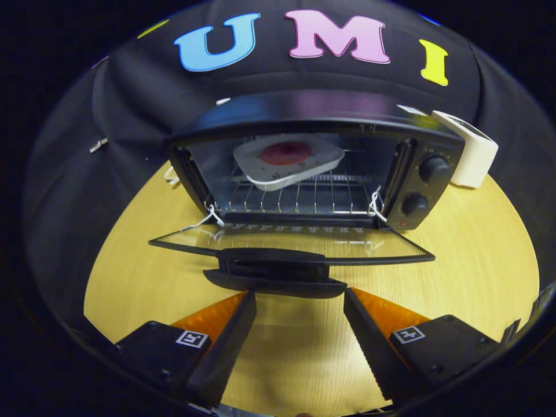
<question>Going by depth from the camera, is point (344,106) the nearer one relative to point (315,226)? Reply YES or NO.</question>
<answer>YES</answer>
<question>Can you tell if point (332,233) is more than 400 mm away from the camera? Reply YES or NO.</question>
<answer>NO</answer>
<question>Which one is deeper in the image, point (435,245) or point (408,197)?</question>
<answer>point (435,245)</answer>
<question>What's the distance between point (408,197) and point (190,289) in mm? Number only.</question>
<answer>318</answer>
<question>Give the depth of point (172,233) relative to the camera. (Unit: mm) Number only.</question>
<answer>308</answer>
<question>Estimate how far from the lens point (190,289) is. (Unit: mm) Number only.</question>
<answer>228</answer>
